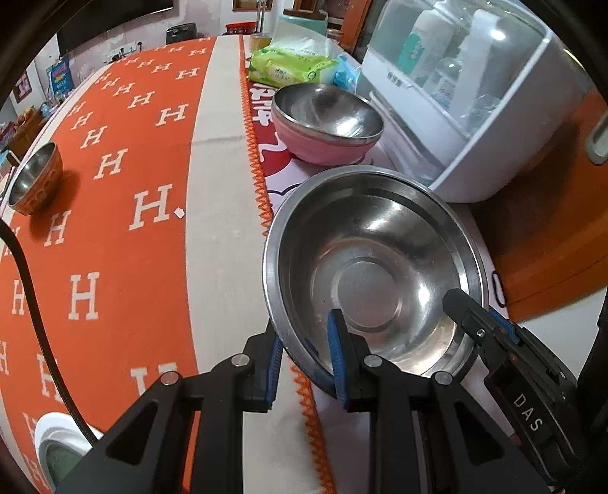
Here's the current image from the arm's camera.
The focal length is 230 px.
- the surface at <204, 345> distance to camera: 158 millimetres
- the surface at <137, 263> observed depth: 170 millimetres
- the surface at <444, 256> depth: 156 millimetres
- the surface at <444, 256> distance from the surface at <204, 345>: 194 millimetres
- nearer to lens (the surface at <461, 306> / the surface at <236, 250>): the surface at <461, 306>
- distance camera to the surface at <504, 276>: 239 millimetres
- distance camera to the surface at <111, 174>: 200 millimetres
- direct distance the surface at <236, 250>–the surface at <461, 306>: 174 millimetres
